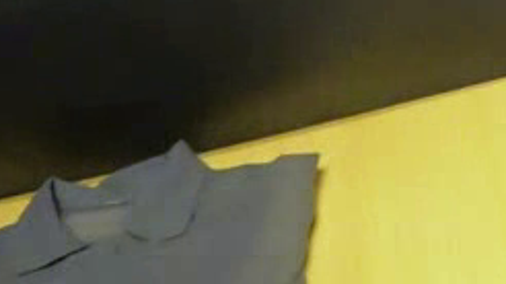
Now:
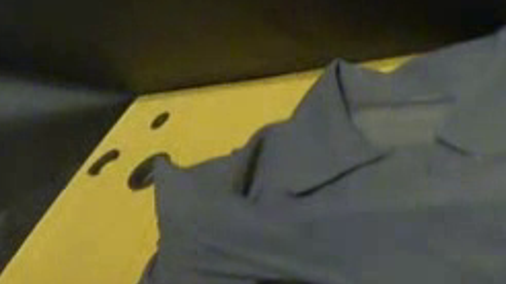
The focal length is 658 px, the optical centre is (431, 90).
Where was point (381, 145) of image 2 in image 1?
[84, 238]
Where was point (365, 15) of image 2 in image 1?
[70, 141]
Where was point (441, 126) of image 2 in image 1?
[121, 221]
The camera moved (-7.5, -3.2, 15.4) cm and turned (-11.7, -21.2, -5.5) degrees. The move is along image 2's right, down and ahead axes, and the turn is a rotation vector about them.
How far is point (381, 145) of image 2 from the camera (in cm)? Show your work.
Match in image 1: (84, 238)
Lens distortion: too large to triangulate
Estimated depth ≈ 47.2 cm
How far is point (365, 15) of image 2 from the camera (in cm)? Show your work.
Match in image 1: (70, 141)
Lens distortion: too large to triangulate
Estimated depth ≈ 50.4 cm
